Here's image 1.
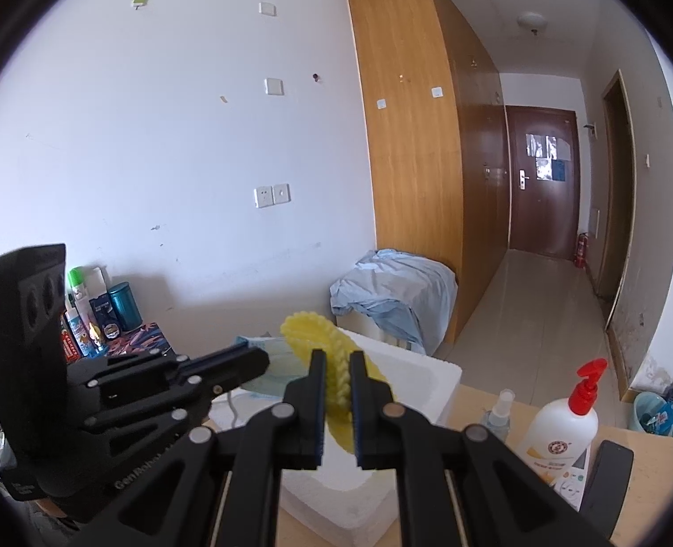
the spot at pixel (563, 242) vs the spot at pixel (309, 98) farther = spot at pixel (563, 242)
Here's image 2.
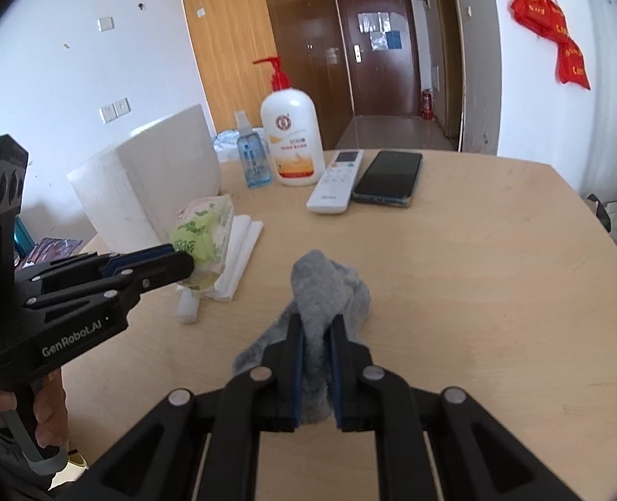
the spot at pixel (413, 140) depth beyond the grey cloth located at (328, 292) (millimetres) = 2465
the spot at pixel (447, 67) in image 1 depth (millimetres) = 1056
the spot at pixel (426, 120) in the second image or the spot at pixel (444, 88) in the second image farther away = spot at pixel (426, 120) in the second image
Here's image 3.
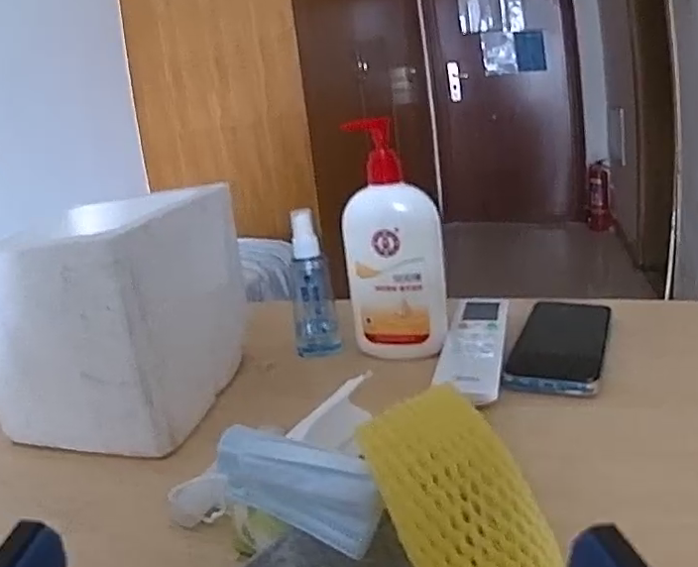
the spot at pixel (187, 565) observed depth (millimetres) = 292
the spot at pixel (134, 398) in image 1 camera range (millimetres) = 114
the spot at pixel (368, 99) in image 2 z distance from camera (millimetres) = 3455
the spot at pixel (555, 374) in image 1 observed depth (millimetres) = 1165
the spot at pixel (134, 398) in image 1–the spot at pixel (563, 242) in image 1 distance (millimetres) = 4149
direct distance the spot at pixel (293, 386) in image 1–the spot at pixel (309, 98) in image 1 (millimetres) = 1440
